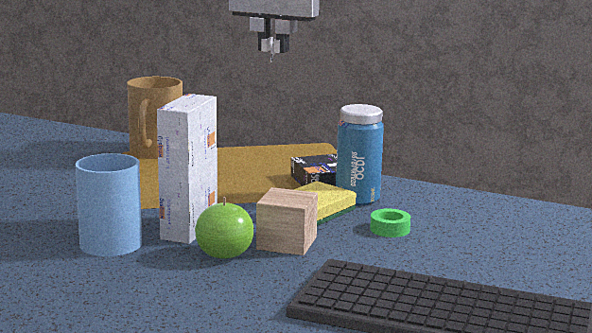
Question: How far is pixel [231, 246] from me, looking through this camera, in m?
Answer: about 1.061m

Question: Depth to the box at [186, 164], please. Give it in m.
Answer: about 1.097m

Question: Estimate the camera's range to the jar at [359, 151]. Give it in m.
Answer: about 1.233m

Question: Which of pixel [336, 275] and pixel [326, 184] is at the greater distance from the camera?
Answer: pixel [326, 184]

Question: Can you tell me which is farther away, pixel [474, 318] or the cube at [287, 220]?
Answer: the cube at [287, 220]

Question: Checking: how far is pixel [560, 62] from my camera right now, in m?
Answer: about 1.586m

